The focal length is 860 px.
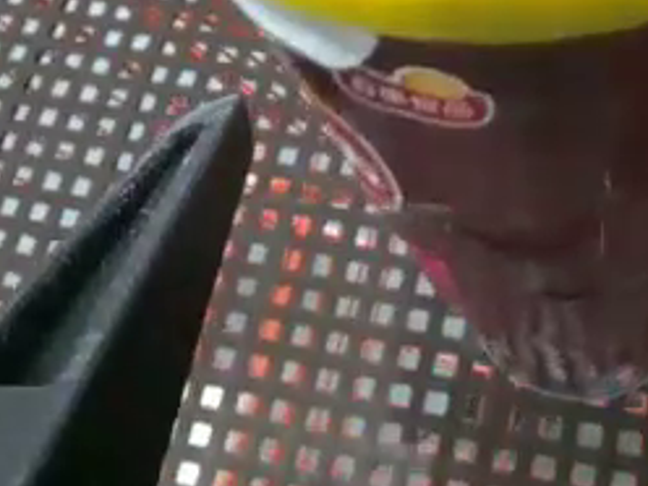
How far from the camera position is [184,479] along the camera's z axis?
0.260 m

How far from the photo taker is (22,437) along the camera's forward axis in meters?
0.082

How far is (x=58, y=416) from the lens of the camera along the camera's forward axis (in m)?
0.084

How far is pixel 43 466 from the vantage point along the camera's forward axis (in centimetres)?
8.0
